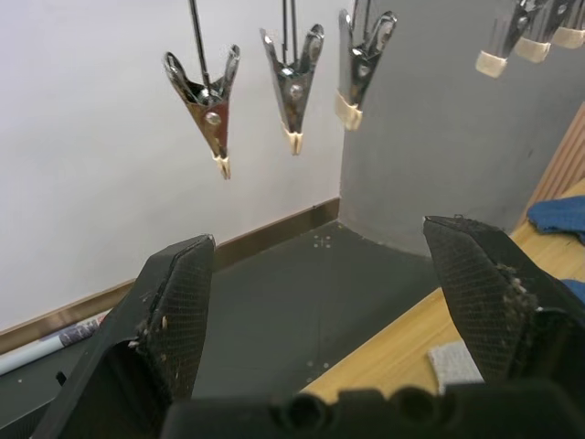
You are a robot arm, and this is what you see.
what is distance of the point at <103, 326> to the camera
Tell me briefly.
Roughly 0.065 meters.

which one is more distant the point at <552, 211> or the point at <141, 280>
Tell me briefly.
The point at <552, 211> is more distant.

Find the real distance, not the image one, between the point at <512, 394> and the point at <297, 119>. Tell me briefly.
Around 0.161 meters.

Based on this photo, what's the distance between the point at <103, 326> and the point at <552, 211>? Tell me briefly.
Around 0.473 meters, point to point.

